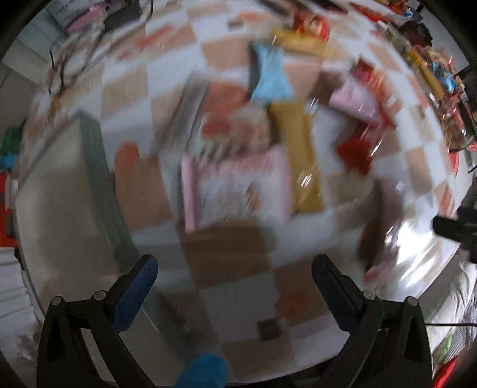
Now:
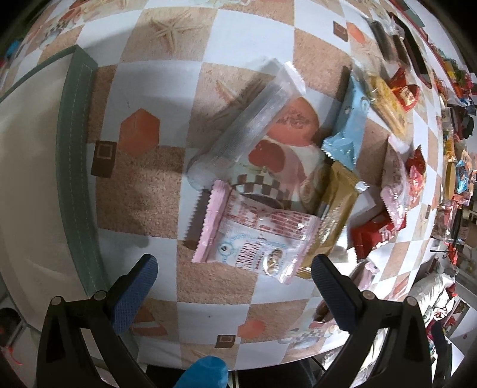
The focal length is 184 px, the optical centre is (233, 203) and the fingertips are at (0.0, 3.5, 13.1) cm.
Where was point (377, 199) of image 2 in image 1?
[341, 113]
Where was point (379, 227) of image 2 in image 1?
[359, 135]
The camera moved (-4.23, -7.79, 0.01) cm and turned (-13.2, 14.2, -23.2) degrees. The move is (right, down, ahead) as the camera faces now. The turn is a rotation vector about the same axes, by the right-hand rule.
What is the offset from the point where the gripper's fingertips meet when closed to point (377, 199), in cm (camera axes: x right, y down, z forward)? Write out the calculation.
Match in image 1: (341, 113)
Lens distortion: too large to triangulate
Estimated depth ≈ 16.2 cm
Right of the camera ≈ 16.4 cm
Down from the camera ≈ -0.5 cm
From the fingertips = (right, down, depth) − fingertips = (16.4, -0.5, 16.2) − (0.0, 3.5, 13.1) = (16.4, -4.0, 3.1) cm
Would closing now pinch that exact spot? no
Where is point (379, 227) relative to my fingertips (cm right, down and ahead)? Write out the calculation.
Match in image 1: (359, 135)
Lens distortion: too large to triangulate
Estimated depth ≈ 16.0 cm
Right of the camera ≈ 16.7 cm
Down from the camera ≈ 2.8 cm
From the fingertips = (right, down, depth) − fingertips = (16.7, 2.8, 16.0) − (0.0, 3.5, 13.1) = (16.7, -0.7, 2.9) cm
Would closing now pinch that exact spot? no
